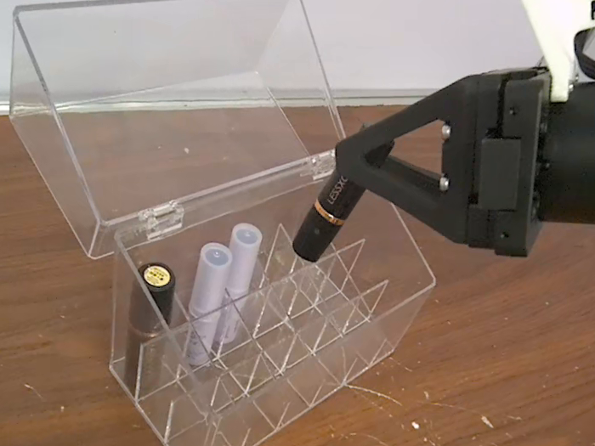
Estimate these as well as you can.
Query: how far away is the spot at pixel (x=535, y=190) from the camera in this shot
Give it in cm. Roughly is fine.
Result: 24 cm
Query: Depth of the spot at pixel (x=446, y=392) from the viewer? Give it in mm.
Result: 396 mm
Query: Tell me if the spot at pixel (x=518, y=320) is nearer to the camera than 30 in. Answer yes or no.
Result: yes
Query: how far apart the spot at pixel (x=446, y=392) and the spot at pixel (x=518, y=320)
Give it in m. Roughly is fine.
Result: 0.12 m
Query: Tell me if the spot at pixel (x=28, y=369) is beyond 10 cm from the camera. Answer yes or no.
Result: yes
